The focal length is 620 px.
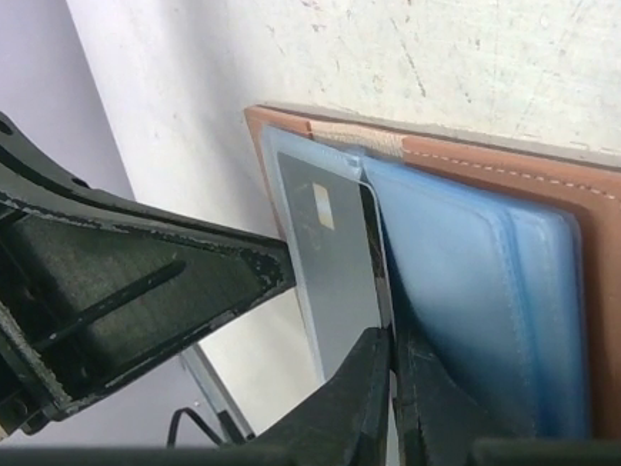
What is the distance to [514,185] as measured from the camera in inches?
3.83

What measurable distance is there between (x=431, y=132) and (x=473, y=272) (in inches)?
1.15

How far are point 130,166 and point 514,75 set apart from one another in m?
0.534

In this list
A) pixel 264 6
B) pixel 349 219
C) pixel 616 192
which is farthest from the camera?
pixel 264 6

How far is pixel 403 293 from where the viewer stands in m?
0.136

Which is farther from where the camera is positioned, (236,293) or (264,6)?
(236,293)

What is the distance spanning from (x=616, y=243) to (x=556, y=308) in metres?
0.014

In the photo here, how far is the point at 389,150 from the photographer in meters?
0.133

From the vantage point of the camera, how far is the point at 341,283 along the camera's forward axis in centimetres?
16.7

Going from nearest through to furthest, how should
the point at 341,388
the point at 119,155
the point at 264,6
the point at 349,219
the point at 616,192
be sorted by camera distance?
the point at 616,192 → the point at 341,388 → the point at 349,219 → the point at 264,6 → the point at 119,155

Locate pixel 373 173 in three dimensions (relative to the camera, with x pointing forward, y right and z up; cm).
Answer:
(13.4, 1.4, 1.3)

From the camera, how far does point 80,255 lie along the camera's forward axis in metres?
0.207

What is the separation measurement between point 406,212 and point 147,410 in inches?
29.12

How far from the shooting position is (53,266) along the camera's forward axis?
208 millimetres

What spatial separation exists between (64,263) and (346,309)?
9.4 centimetres

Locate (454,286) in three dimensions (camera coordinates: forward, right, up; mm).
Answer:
(114, 27, -10)

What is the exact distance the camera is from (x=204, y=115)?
10.85 inches

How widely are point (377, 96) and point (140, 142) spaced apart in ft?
1.210

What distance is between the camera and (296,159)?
17.0cm

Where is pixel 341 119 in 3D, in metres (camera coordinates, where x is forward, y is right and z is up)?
(0.153, 0.008, 0.027)

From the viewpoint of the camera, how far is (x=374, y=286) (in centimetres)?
14.9

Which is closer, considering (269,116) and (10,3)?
(269,116)

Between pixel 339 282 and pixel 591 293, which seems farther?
pixel 339 282
